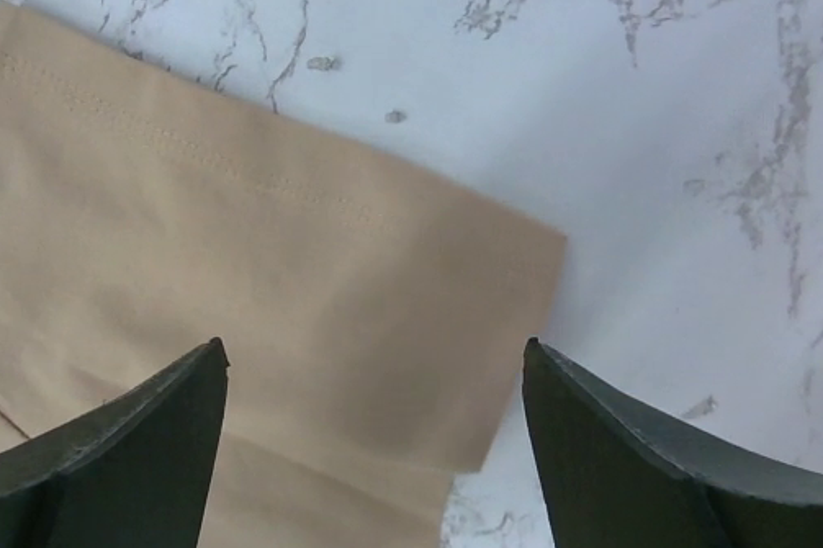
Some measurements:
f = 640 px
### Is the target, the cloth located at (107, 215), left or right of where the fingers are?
Left

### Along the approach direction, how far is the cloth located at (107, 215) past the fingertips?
2.4 inches

